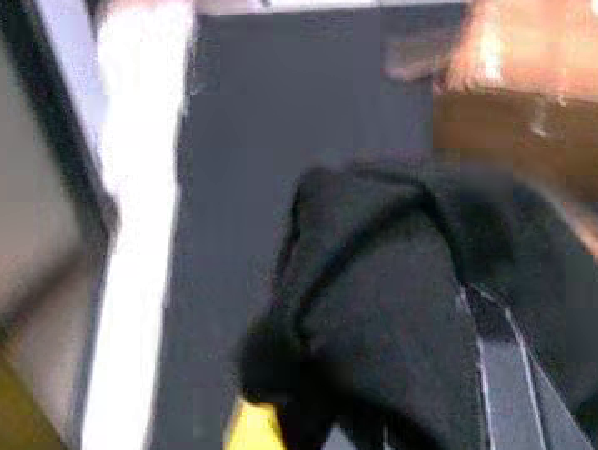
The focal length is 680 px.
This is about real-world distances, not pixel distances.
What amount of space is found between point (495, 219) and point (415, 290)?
3.2cm

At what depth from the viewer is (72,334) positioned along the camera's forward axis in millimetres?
925

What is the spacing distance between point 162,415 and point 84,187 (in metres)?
0.313

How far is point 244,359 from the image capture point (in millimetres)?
99

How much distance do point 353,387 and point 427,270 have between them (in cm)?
2.8

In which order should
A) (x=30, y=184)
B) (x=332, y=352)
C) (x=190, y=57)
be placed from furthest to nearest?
(x=190, y=57)
(x=30, y=184)
(x=332, y=352)

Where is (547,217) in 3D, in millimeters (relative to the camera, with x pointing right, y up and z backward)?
(49, 1, -129)

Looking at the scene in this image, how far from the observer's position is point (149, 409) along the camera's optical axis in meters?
0.854

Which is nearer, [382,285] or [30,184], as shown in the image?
[382,285]

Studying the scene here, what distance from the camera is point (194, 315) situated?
0.931 m

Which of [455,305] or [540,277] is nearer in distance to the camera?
[455,305]

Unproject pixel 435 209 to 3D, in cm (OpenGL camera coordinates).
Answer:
(2.3, 0.3, -11.1)

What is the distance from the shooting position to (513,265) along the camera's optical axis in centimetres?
11.6

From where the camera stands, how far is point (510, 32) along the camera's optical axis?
104.8cm

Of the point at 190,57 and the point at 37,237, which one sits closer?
the point at 37,237

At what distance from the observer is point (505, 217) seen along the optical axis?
0.388 ft

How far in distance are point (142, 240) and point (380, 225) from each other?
0.943 metres

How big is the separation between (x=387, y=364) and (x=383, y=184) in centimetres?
4.6

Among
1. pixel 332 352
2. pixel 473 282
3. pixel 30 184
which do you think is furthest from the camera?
pixel 30 184

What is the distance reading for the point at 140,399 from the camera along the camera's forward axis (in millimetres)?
862

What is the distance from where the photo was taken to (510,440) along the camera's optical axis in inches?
2.80

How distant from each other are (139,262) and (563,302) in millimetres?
918

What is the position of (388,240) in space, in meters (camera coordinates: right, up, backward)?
(0.014, -0.003, -0.107)
